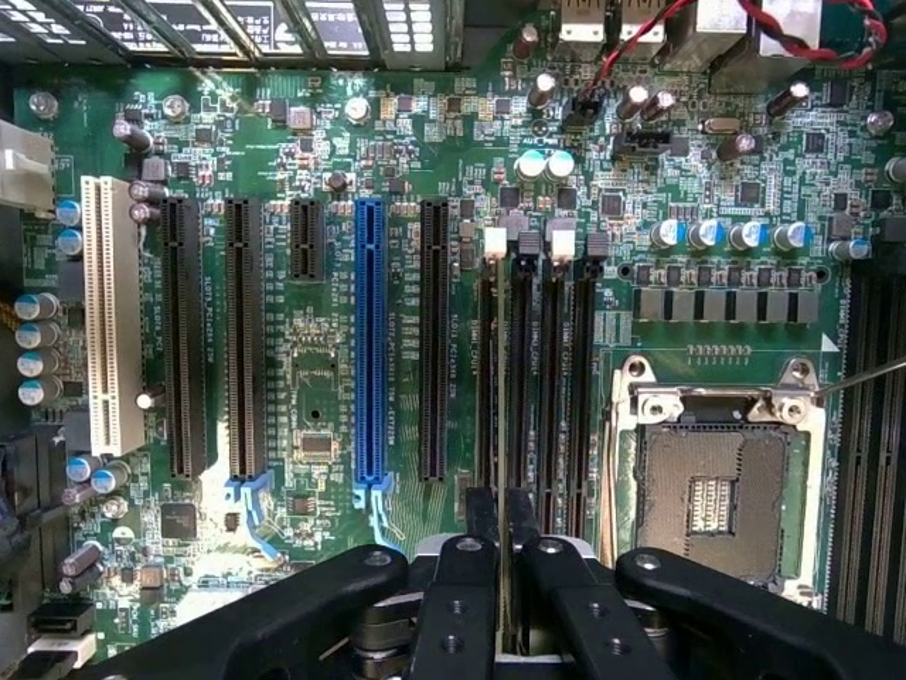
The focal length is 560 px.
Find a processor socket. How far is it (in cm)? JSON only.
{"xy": [715, 488], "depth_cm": 18.7}
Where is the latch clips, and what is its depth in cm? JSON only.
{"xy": [496, 241], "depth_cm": 16.9}
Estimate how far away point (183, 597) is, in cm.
18.9
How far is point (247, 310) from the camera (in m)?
0.173
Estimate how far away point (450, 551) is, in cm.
11.0
